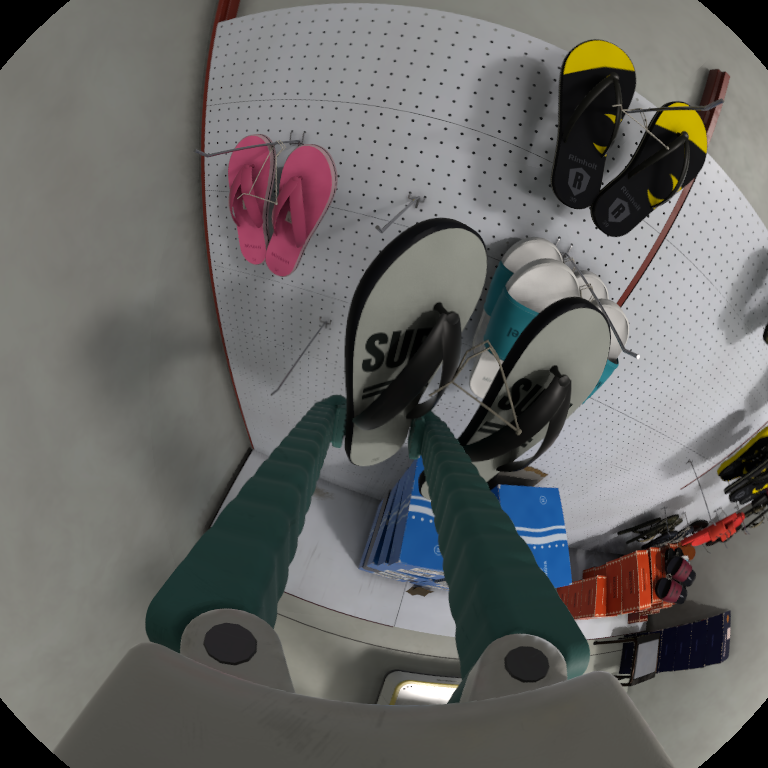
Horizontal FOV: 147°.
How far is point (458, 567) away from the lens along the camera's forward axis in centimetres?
8.9

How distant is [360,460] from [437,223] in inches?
9.32

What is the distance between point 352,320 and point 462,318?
0.276 ft

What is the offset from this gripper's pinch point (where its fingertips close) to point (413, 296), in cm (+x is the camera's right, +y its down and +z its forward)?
(2.4, -9.7, -12.1)

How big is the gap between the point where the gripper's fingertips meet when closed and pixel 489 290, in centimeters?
31.9

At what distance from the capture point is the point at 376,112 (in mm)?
333

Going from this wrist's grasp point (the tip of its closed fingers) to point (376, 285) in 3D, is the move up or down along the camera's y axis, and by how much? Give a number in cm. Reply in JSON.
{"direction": "up", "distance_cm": 9.8}

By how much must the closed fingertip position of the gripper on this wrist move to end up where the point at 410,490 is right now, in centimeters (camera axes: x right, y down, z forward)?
(8.1, 26.0, 51.0)

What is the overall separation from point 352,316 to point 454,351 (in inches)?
2.77

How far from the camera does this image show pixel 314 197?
0.391 meters

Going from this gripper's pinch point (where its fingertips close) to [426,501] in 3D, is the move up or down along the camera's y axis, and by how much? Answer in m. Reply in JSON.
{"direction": "down", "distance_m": 0.283}

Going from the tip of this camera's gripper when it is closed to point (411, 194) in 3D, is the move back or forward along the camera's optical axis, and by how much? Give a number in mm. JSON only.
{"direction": "forward", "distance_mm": 126}

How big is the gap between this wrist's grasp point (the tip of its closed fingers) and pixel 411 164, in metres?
0.407

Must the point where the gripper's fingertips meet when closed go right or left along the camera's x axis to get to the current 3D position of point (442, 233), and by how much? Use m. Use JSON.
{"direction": "right", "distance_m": 0.039}

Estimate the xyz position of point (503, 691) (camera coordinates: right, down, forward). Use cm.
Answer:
(2.0, 5.1, 2.8)

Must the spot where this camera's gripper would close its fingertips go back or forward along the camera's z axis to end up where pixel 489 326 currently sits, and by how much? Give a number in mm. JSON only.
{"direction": "forward", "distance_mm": 102}

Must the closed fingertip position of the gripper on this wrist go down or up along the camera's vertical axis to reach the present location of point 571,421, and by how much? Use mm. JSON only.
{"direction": "down", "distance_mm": 56}

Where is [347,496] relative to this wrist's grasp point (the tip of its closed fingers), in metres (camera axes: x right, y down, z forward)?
(-0.166, 0.486, 1.031)

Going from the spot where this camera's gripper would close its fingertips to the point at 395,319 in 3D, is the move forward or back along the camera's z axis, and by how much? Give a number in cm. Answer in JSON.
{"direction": "back", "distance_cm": 11.3}

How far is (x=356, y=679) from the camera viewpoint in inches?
33.67
